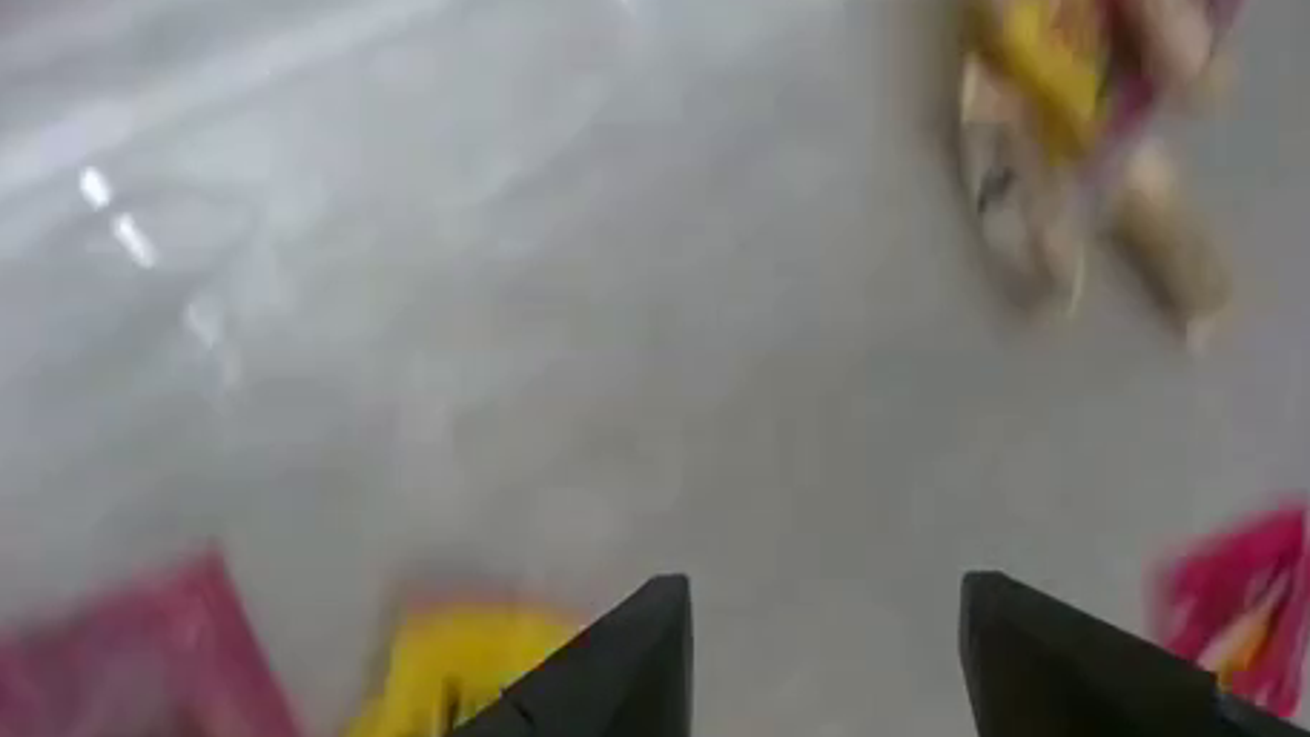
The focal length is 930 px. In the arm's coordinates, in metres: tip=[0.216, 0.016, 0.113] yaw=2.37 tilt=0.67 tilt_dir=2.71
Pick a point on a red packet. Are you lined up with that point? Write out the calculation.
Red packet: pixel (107, 712)
Where the gripper would land, going straight down: (457, 491)
Error right in the image ≈ -0.068 m
Error up in the image ≈ -0.035 m
Image right, in the arm's axes = (cos(yaw), sin(yaw)) = (cos(2.37), sin(2.37)) = (-0.717, 0.697)
Image up, in the arm's axes = (-sin(yaw), cos(yaw)) = (-0.697, -0.717)
Move = error right * image right + error up * image up = -0.068 * (-0.717, 0.697) + (-0.035) * (-0.697, -0.717) = (0.073, -0.022) m
Target = tip + move = (0.216, 0.016) + (0.073, -0.022) = (0.289, -0.006) m
Distance to move = sqrt(0.073^2 + (-0.022)^2) = 0.076 m
Lined up (within 0.02 m)? 0.076 >= 0.02, so no
